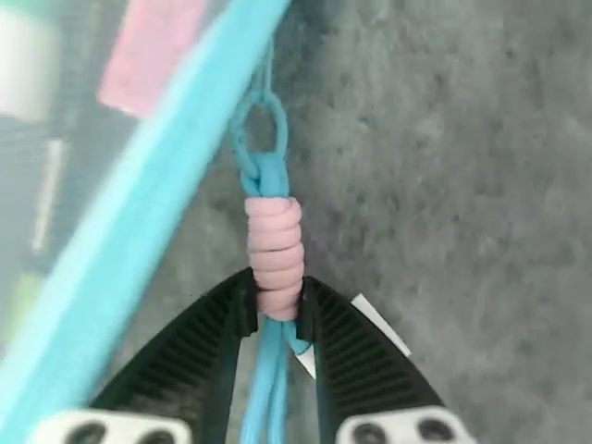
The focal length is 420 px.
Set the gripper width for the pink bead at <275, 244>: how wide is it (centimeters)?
About 1.6 centimeters.
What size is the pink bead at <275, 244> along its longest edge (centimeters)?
About 3.6 centimeters.
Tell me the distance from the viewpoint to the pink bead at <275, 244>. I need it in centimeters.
11.9 centimeters or so.
